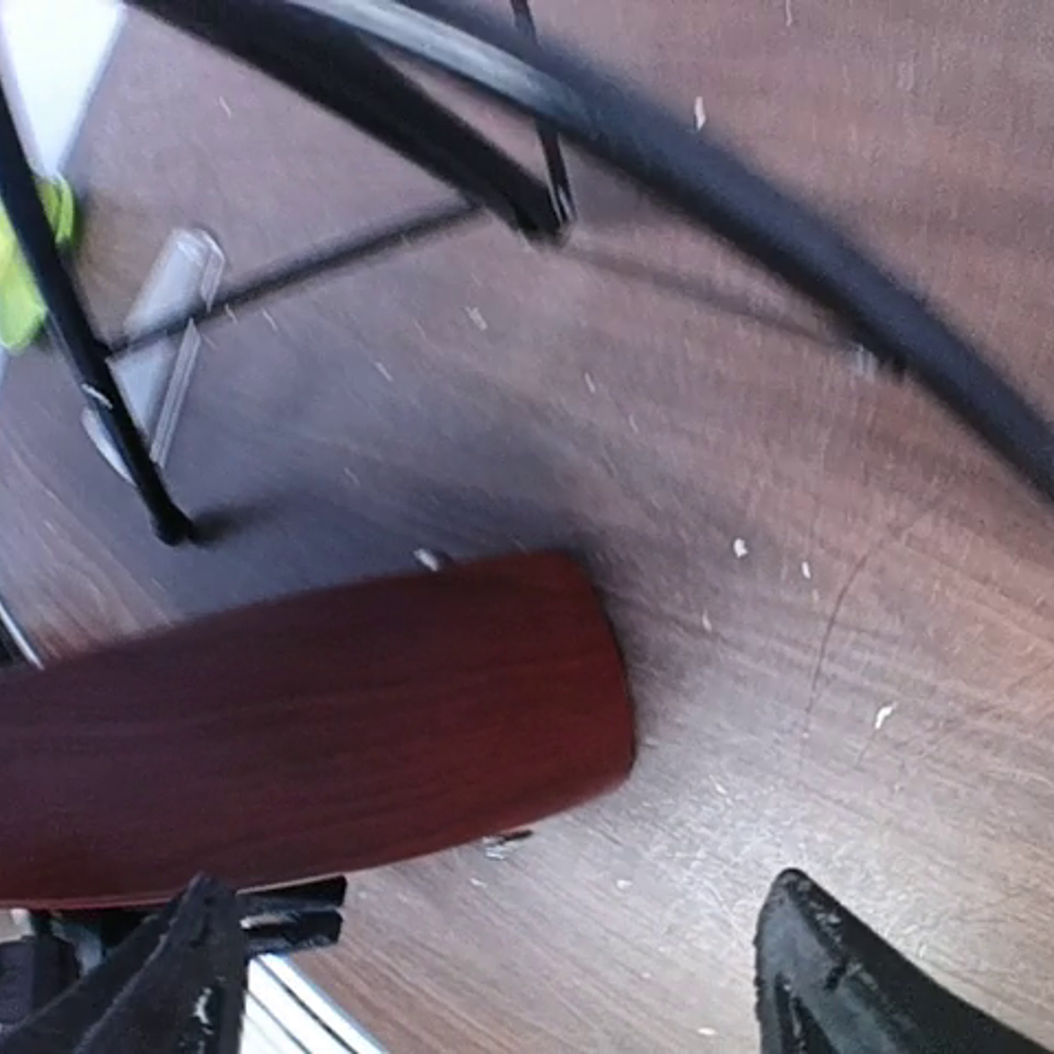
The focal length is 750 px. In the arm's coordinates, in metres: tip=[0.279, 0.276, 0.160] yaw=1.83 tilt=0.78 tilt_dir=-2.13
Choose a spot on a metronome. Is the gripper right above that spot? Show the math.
Metronome: pixel (258, 736)
Where the gripper would land: (761, 746)
Gap right in the picture ≈ -0.081 m
Gap up in the picture ≈ 0.014 m
Picture right, in the arm's axes = (cos(yaw), sin(yaw)) = (cos(1.83), sin(1.83)) = (-0.256, 0.967)
Picture up, in the arm's axes = (-sin(yaw), cos(yaw)) = (-0.967, -0.256)
Move = gap right * picture right + gap up * picture up = -0.081 * (-0.256, 0.967) + 0.014 * (-0.967, -0.256) = (0.007, -0.082) m
Target = tip + move = (0.279, 0.276) + (0.007, -0.082) = (0.286, 0.194) m
Length of the move = sqrt(0.007^2 + (-0.082)^2) = 0.082 m
Lined up (within 0.02 m)? 0.082 >= 0.02, so no
